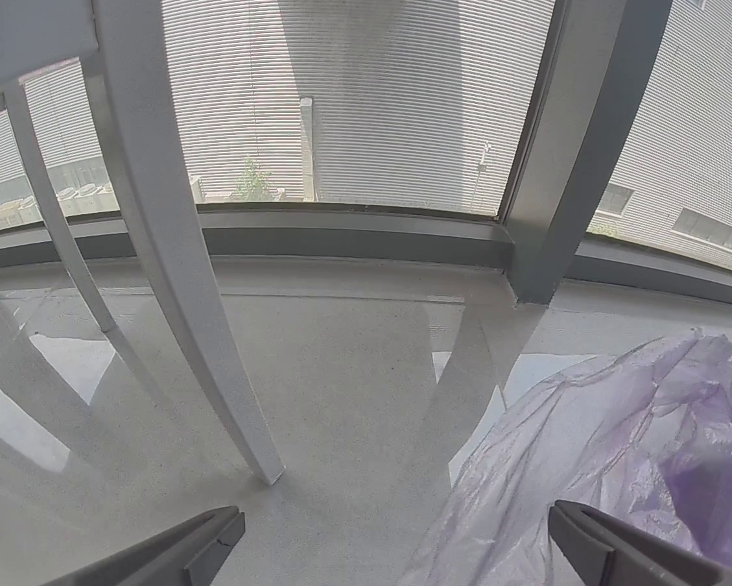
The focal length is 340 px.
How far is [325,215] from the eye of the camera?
0.589 metres

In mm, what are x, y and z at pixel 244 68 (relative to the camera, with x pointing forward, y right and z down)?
(467, -189, -352)

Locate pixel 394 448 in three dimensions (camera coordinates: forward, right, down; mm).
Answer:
(335, 30, 166)

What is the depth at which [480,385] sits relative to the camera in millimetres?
403

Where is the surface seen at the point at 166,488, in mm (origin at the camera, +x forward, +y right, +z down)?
(282, -211, 194)

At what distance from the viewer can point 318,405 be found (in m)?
0.372

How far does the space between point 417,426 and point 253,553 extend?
21.8 centimetres

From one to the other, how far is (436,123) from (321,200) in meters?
0.239

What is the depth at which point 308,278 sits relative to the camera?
552 mm

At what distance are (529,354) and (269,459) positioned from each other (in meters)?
0.376

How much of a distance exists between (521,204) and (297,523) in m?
0.558

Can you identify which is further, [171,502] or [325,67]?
[325,67]

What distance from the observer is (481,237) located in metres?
0.572

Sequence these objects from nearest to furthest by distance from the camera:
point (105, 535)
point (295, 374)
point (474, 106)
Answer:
point (105, 535), point (295, 374), point (474, 106)

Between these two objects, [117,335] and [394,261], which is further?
[394,261]

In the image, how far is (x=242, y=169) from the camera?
0.571m

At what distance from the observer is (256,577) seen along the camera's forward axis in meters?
0.227

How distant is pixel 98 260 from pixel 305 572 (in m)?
0.659

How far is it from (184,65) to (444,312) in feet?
1.870

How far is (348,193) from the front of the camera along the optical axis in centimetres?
60.5

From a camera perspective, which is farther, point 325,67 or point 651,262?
point 651,262

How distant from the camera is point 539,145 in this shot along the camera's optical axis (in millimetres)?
469

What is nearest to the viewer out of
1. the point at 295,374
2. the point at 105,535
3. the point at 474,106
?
the point at 105,535
